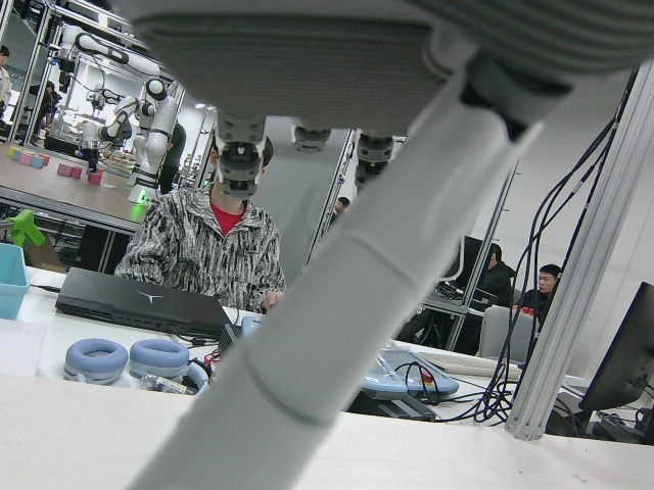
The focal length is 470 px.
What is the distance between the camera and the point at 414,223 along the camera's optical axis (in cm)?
7.1

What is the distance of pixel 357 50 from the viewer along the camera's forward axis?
0.085 metres

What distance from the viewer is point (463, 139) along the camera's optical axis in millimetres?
73

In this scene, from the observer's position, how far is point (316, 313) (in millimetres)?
69

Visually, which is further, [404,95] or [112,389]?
[112,389]

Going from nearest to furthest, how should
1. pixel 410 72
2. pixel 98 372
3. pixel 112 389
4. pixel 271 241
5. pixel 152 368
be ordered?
pixel 410 72 → pixel 112 389 → pixel 98 372 → pixel 152 368 → pixel 271 241

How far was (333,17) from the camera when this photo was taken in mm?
80

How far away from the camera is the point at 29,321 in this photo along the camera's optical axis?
0.834 meters

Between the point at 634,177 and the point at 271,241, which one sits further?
the point at 271,241

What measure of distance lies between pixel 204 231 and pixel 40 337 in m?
0.888

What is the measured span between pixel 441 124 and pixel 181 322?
1.003 m

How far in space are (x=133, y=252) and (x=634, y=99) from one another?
1300 mm

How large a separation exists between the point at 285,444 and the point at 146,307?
1026 millimetres

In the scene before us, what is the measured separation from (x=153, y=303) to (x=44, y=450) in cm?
66.2

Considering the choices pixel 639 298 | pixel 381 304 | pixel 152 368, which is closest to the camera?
pixel 381 304

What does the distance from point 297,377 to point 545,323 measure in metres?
0.839

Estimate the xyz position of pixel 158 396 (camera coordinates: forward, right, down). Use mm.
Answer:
(564, -203, 184)

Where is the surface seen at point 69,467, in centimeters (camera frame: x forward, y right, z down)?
(40.6, -22.3, 19.3)

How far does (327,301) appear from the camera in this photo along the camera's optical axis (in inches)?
2.74

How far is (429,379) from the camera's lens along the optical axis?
1108 mm

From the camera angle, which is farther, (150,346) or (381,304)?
(150,346)

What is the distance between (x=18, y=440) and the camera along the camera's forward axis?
0.415 m

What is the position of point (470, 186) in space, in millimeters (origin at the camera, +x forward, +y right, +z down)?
(73, 22, -9)
